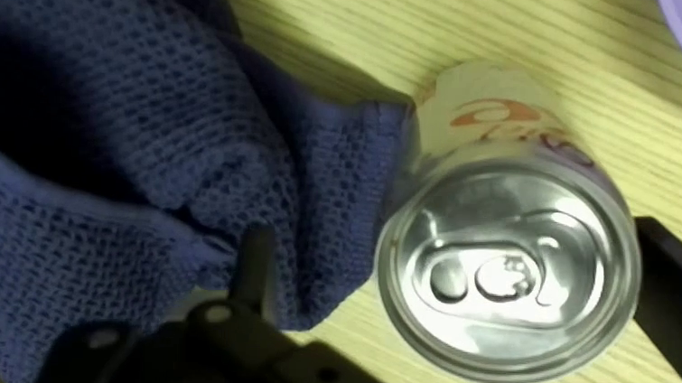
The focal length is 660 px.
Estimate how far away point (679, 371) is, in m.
0.14
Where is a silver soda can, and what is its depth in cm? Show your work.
Pixel: (509, 247)
Edges: (388, 200), (638, 256)
Size in the image = sqrt((638 - 388)^2 + (256 - 200)^2) = 256 px
Actual size: about 5.3 cm
Distance from the camera = focal length * actual size / size in the image = 660 * 5.3 / 256 = 13.7 cm
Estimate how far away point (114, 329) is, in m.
0.11
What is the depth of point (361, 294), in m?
0.25
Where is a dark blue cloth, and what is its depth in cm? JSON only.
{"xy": [75, 139], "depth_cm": 21.0}
